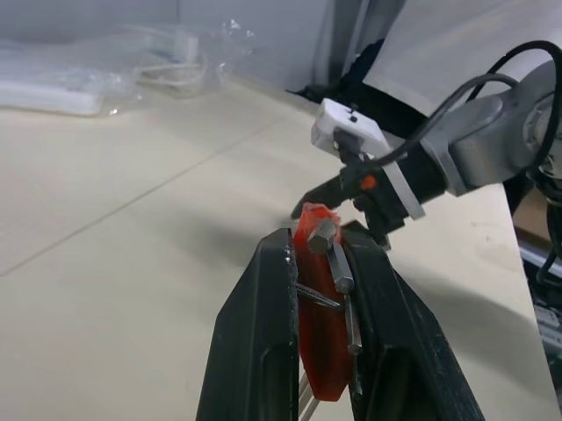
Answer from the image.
Question: Which lies at a shorter distance from the camera: the point at (366,326) or the point at (396,89)?
(A) the point at (366,326) (B) the point at (396,89)
Answer: A

Question: What is the true 3D distance from the holder at (317,351) to the point at (104,117)?
(A) 0.25 m (B) 0.46 m
Answer: B

Question: Report the depth value at the holder at (317,351).
(A) 0.08 m (B) 0.34 m (C) 0.12 m (D) 0.21 m
Answer: A

